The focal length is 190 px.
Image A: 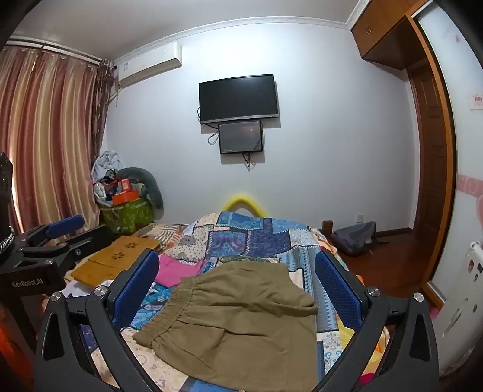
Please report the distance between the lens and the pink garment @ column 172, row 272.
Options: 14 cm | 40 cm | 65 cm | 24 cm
65 cm
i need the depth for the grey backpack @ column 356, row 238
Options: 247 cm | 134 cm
134 cm
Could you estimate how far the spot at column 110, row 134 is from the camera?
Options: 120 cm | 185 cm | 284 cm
185 cm
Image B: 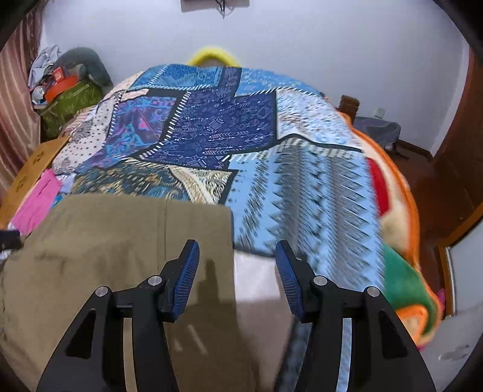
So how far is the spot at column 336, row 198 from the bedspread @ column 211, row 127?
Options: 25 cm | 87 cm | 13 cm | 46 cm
25 cm
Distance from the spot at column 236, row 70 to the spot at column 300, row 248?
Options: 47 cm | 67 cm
47 cm
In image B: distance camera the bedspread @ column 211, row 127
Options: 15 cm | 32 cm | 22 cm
32 cm
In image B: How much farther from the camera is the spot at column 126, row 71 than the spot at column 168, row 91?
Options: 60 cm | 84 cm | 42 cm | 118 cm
60 cm
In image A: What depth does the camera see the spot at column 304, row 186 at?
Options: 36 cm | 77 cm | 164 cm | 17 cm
164 cm
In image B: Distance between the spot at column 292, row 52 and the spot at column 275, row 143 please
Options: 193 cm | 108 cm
108 cm
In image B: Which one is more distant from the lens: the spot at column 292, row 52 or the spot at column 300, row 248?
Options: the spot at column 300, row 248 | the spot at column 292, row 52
the spot at column 292, row 52
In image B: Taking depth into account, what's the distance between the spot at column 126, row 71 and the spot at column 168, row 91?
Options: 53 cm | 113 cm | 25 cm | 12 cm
113 cm
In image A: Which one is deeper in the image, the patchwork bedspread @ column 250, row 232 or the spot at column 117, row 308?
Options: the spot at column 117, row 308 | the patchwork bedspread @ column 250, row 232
the patchwork bedspread @ column 250, row 232
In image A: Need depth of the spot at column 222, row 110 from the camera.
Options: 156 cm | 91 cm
156 cm
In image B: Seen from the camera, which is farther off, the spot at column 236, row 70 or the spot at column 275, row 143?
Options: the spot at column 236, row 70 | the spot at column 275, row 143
the spot at column 236, row 70
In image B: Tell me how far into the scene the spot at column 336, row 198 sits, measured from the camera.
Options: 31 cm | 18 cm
18 cm
